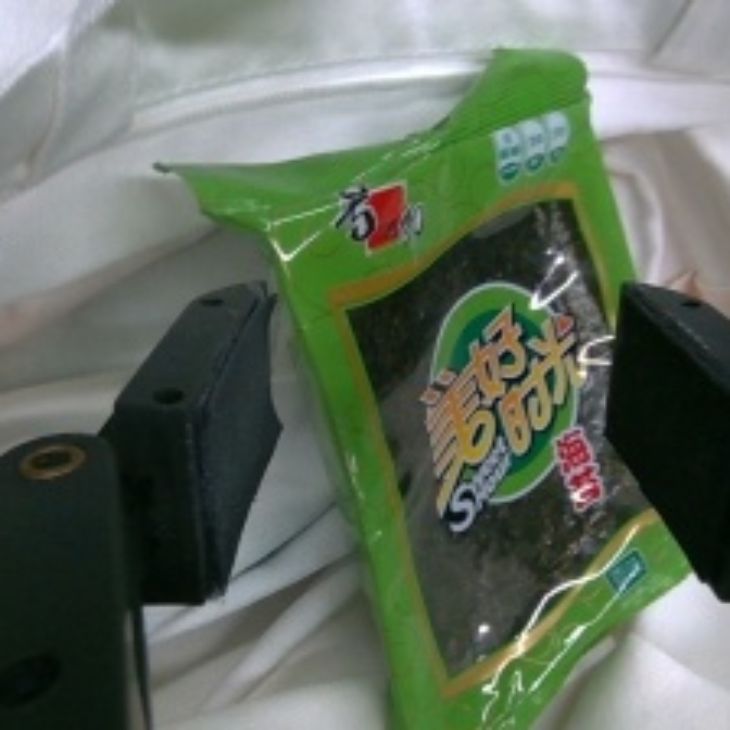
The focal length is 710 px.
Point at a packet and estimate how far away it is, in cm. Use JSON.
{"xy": [441, 233], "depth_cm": 14.8}
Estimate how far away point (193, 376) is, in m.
0.082
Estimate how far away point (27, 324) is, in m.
0.156
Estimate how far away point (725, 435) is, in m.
0.083
